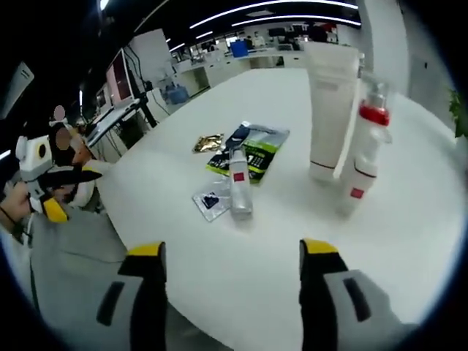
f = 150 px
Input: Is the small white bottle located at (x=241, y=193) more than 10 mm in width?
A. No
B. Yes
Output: B. Yes
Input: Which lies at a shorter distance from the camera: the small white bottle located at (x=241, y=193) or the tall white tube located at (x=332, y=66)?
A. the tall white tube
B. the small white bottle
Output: A. the tall white tube
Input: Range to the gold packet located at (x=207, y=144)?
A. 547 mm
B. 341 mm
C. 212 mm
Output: B. 341 mm
